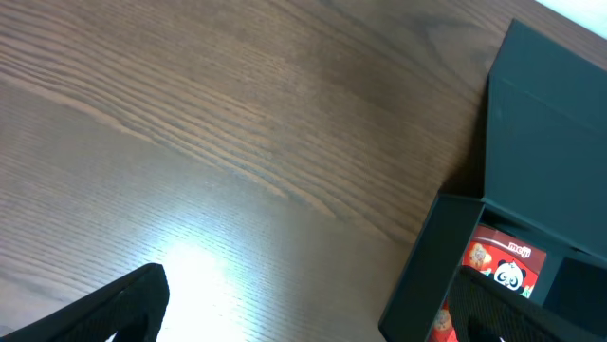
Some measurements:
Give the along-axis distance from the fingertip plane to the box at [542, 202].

About 20.5 cm

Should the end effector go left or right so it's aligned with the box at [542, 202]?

Right

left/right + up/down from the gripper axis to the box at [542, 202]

Right: 25.1 cm and down: 9.9 cm

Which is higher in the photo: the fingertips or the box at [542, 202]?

The box at [542, 202]

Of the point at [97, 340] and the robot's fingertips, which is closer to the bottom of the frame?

The point at [97, 340]

